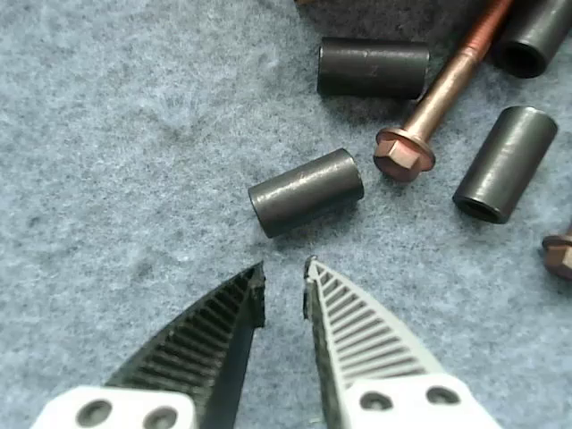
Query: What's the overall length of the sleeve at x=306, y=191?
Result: Best guess, 3.4 centimetres.
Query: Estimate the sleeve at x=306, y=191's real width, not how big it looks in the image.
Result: About 1.7 centimetres, judging by the image.
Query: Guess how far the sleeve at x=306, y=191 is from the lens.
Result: Roughly 12.5 centimetres.
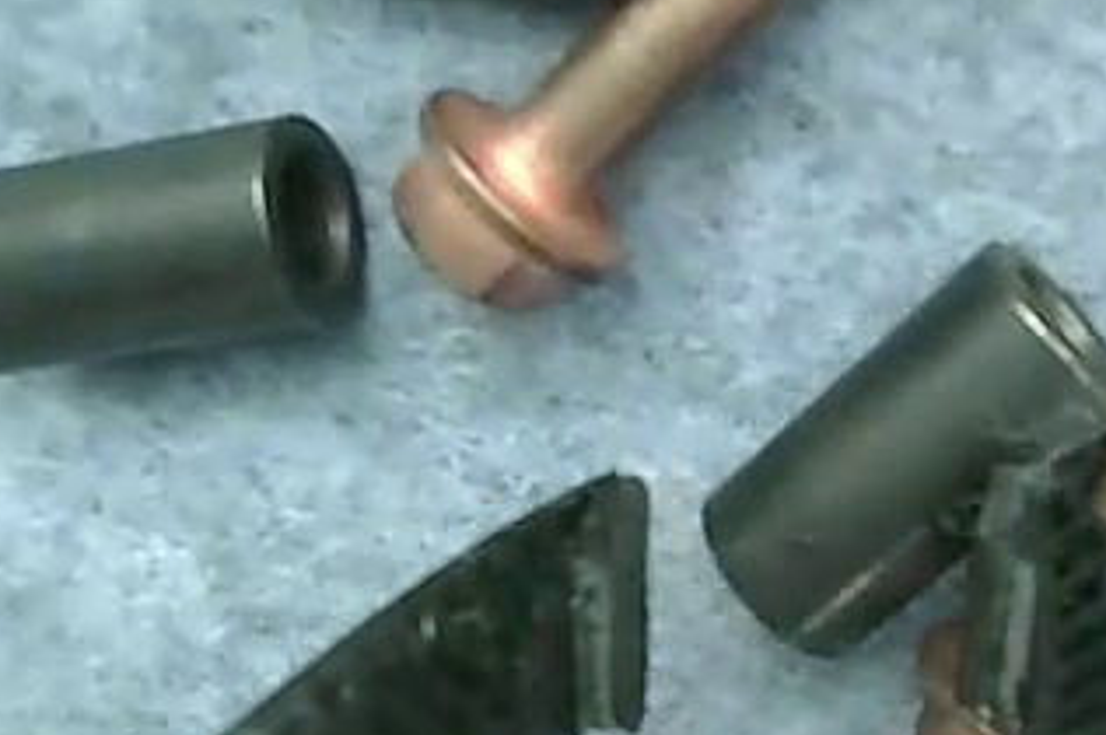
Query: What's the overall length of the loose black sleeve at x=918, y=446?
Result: Best guess, 3.6 centimetres.
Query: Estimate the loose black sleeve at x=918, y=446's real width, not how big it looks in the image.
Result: About 1.6 centimetres, judging by the image.
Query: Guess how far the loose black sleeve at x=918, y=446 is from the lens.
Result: Roughly 12.3 centimetres.
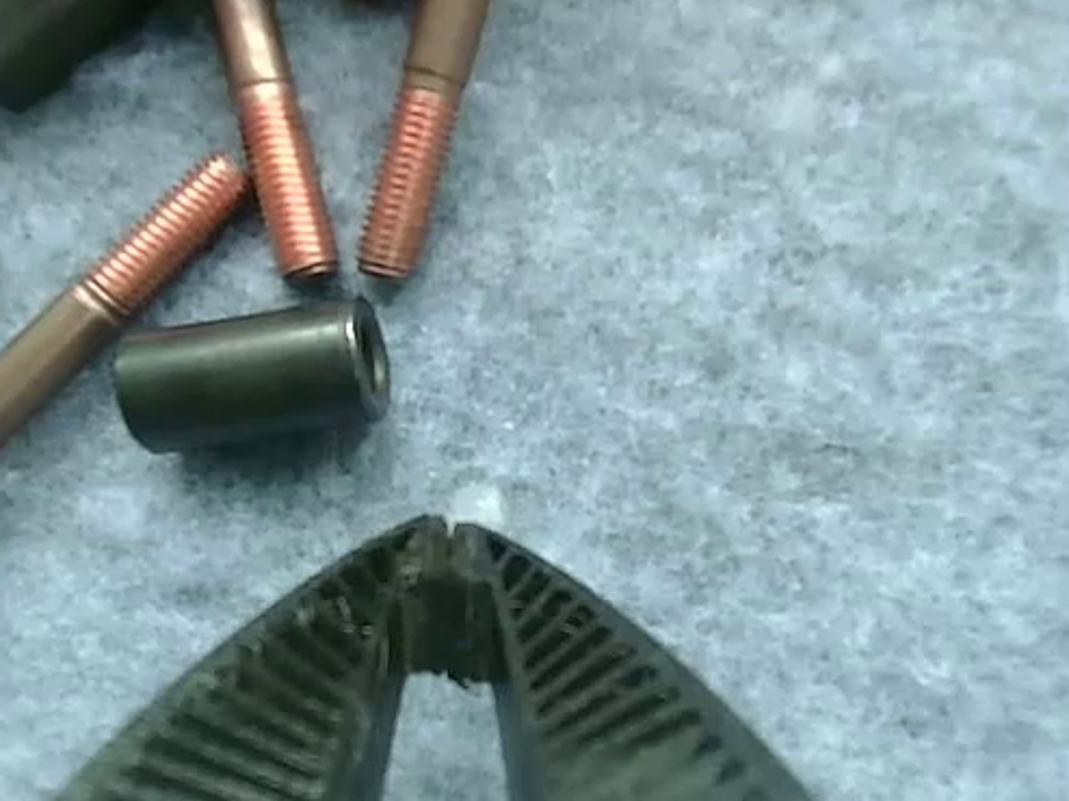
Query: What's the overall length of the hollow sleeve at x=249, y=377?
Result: Best guess, 3.7 centimetres.
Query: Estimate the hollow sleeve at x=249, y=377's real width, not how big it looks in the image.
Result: About 1.7 centimetres, judging by the image.
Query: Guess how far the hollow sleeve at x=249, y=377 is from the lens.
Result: Roughly 13.1 centimetres.
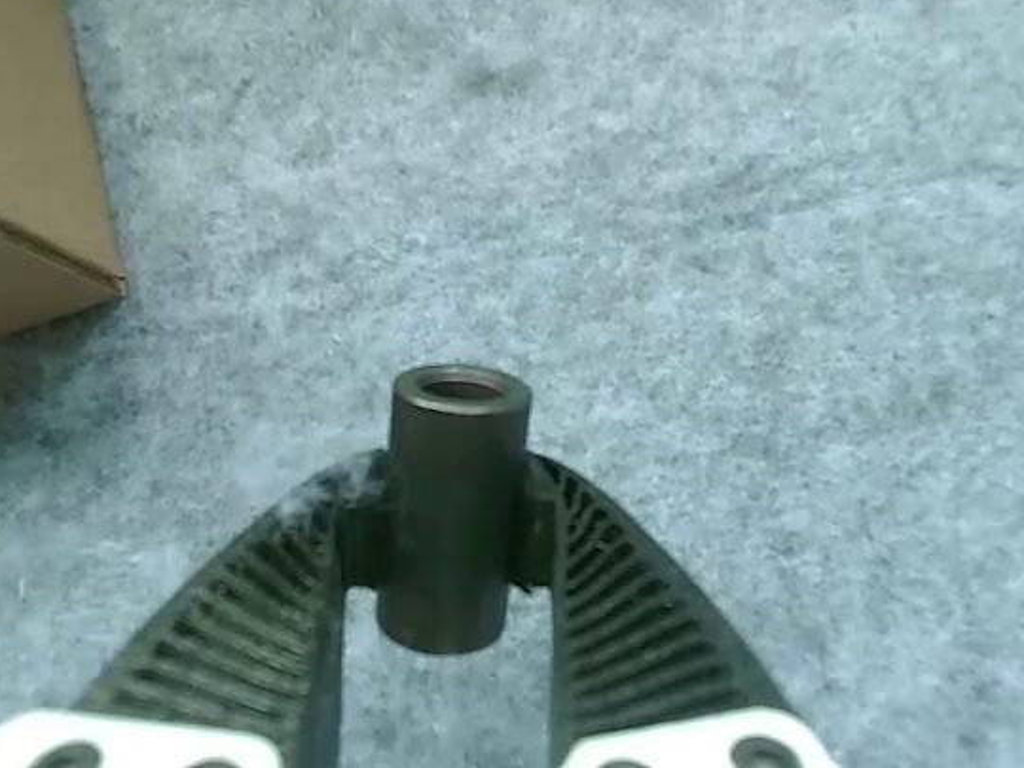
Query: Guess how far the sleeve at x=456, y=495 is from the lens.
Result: Roughly 10.9 centimetres.
